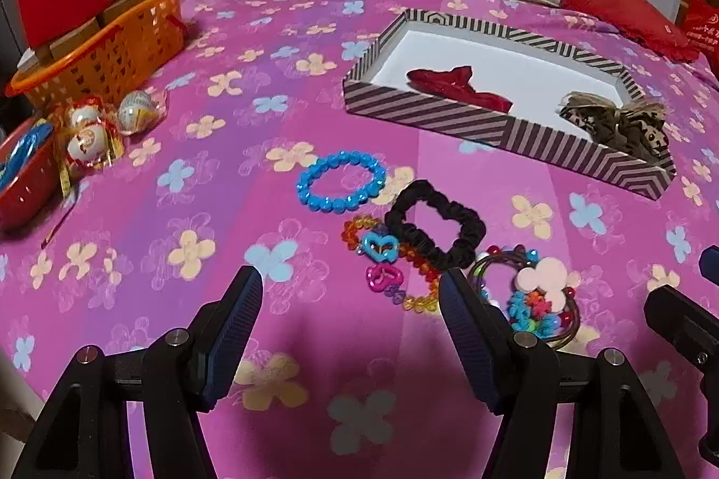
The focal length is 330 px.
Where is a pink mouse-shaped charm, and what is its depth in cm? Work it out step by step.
Pixel: (381, 275)
Opposite edges: (368, 281), (401, 271)
Span in pixels = √((401 − 368)² + (281 − 271)²) = 34 px
Real span ≈ 2.1 cm
Distance = focal length × real span / span in pixels = 330 × 2.1 / 34 = 20.4 cm
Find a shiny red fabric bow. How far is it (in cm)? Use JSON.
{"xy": [453, 85], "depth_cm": 29.3}
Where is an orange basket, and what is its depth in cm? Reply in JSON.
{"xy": [144, 37], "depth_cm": 38.3}
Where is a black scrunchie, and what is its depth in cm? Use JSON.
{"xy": [420, 191], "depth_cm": 22.9}
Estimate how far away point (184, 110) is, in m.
0.341
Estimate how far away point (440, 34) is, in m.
0.417
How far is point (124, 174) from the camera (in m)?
0.280
